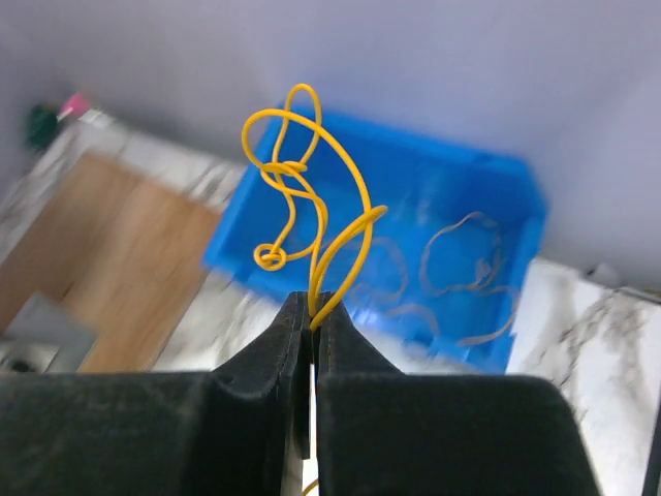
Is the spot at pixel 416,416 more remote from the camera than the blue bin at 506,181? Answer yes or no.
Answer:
No.
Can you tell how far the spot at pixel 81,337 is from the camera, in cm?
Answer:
Around 40.2 centimeters.
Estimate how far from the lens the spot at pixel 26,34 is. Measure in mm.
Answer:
About 420 millimeters.
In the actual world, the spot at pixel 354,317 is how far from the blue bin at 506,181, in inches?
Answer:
I get 6.1 inches.
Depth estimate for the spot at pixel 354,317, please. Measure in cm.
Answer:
The depth is 28.4 centimeters.
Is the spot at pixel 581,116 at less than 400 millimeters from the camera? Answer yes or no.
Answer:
Yes.
